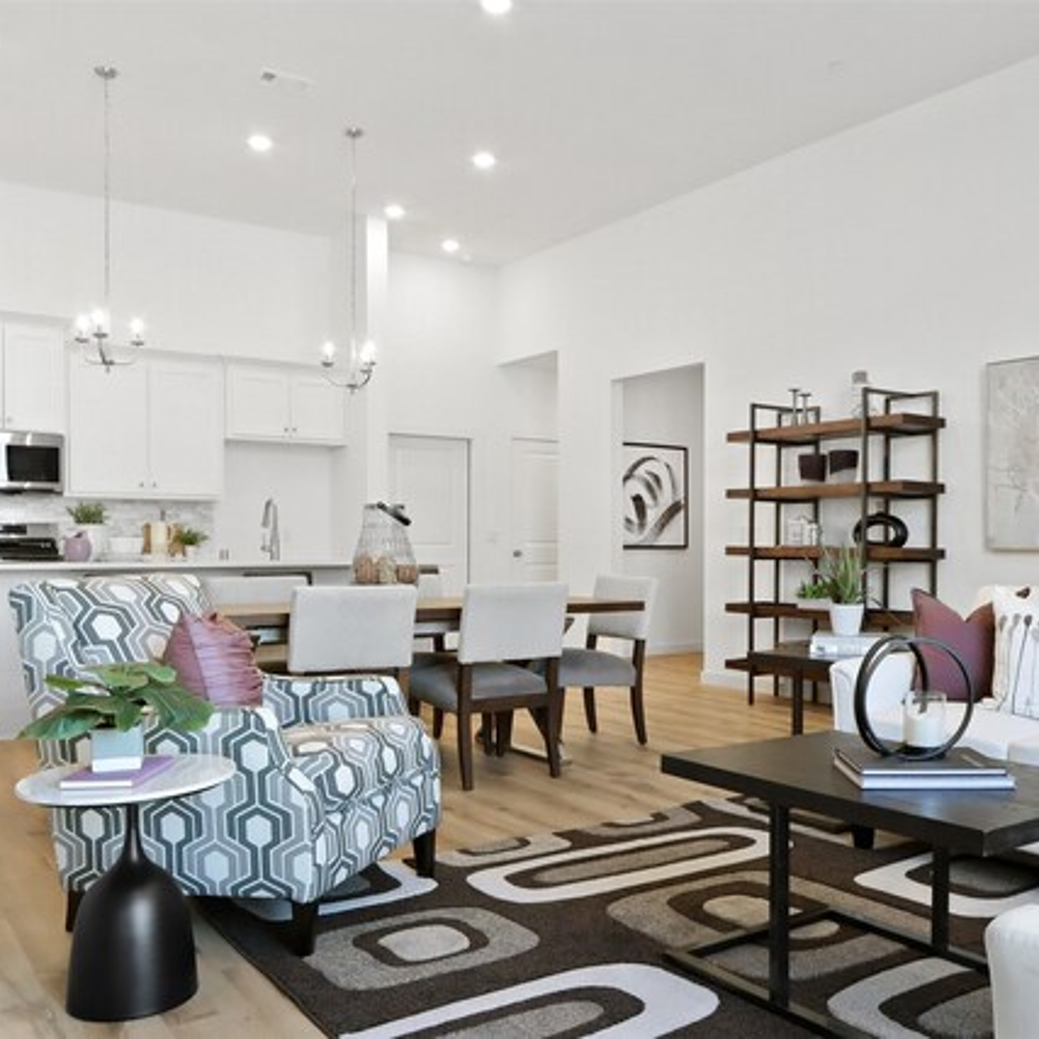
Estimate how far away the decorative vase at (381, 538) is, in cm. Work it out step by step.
Opposite edges: (383, 502), (383, 584)
Physical size ≈ 36.0 cm
Apparent size = 584 − 502 = 82 px
Focal length ≈ 1070 px
Distance = focal length × physical size / apparent size = 1070 × 36.0 / 82 = 469.8 cm
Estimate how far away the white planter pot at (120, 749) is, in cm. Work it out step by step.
Opposite edges: (89, 749), (145, 749)
Physical size ≈ 11.6 cm
Apparent size = 145 − 89 = 56 px
Distance = focal length × physical size / apparent size = 1070 × 11.6 / 56 = 221.6 cm
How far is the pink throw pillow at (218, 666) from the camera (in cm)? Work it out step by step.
Opposite edges: (162, 660), (255, 660)
Physical size ≈ 23.6 cm
Apparent size = 255 − 162 = 93 px
Distance = focal length × physical size / apparent size = 1070 × 23.6 / 93 = 271.5 cm
